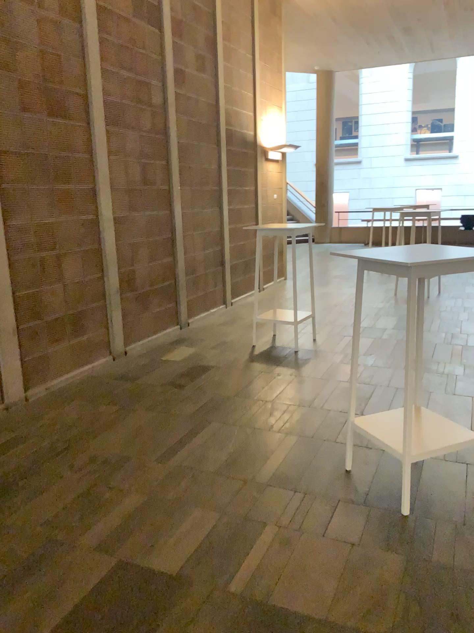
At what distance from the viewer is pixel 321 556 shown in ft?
7.17

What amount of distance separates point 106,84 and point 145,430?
3.11m

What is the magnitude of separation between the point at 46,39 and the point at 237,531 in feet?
12.1

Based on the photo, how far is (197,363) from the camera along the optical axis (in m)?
4.66

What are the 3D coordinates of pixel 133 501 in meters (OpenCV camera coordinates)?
(-0.52, 0.93, 2.61)

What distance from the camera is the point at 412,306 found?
2318 mm

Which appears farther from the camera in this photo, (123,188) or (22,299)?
(123,188)

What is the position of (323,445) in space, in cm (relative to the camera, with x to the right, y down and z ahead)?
(51, 78, 316)

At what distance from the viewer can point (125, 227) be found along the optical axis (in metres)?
4.95

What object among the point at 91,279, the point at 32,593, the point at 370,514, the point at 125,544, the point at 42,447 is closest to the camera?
the point at 32,593

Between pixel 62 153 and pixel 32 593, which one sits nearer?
pixel 32 593

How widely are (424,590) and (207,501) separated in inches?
41.7

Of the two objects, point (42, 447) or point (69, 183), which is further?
point (69, 183)

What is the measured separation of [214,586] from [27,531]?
3.10 ft

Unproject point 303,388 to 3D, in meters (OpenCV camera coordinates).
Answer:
(0.51, 0.57, 4.09)

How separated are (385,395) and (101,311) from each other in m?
2.54

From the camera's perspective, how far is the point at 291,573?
6.86 feet

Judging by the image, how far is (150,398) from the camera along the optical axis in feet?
12.9

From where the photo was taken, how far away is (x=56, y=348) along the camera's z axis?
422cm

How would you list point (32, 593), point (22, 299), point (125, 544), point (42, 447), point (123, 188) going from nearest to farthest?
1. point (32, 593)
2. point (125, 544)
3. point (42, 447)
4. point (22, 299)
5. point (123, 188)

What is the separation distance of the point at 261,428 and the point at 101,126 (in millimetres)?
3007

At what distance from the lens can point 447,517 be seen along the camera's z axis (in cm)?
242

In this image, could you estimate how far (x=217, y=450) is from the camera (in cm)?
312
